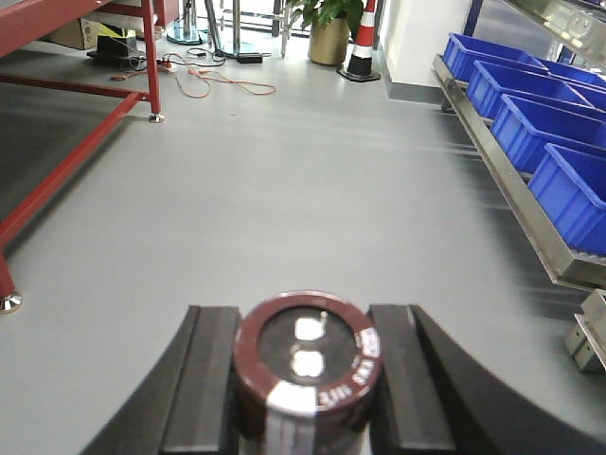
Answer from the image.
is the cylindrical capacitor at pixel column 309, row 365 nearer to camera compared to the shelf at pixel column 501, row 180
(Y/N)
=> Y.
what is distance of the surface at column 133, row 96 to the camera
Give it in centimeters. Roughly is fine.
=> 243cm.
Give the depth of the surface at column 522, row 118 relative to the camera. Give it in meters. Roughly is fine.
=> 1.70m.
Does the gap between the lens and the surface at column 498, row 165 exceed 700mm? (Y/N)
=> Y.
